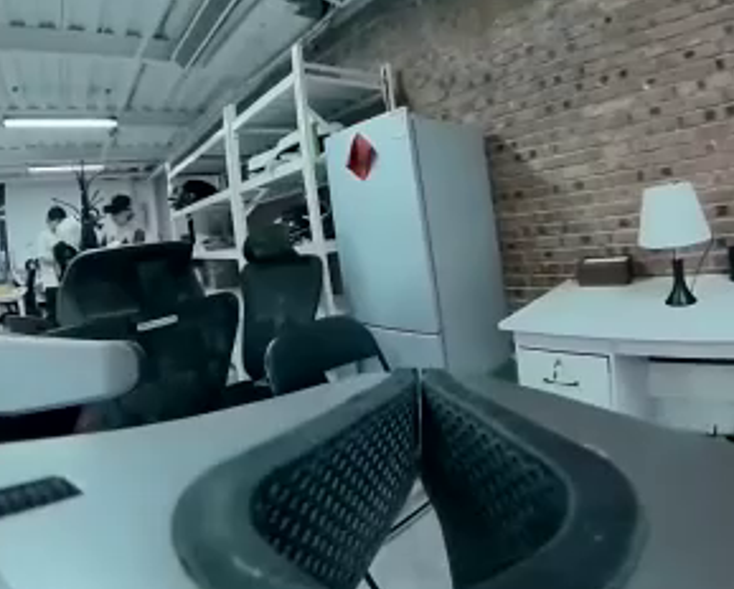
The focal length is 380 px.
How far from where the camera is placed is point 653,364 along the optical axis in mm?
1253

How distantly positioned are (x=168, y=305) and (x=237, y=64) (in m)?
2.819

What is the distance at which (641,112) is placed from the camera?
3.643ft

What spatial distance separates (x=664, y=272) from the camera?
1.238m

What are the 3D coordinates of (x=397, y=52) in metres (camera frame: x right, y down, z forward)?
(0.150, -1.394, 1.910)

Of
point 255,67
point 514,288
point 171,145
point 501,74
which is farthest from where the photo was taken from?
point 171,145

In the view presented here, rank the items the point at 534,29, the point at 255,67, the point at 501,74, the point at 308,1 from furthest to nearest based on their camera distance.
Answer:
the point at 255,67, the point at 308,1, the point at 501,74, the point at 534,29

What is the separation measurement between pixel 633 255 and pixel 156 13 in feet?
10.979

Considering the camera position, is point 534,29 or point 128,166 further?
point 128,166

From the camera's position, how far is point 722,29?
769 millimetres

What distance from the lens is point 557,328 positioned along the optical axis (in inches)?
42.57

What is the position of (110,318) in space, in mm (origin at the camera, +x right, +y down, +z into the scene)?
(-533, 74, 761)

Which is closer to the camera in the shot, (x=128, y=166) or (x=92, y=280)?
(x=92, y=280)

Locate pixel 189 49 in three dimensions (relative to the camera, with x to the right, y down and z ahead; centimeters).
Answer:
(-145.5, -178.8, 245.3)

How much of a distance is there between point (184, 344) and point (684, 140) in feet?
5.643

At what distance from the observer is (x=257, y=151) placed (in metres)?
2.738

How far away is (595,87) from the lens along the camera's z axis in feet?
3.946

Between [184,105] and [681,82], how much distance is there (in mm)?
5082

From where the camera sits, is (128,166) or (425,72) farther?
(128,166)

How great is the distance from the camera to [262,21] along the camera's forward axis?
216.4cm

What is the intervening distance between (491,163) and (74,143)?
5460 millimetres

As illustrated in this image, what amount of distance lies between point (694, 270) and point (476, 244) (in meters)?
0.883

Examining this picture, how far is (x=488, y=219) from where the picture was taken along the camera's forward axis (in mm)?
1638
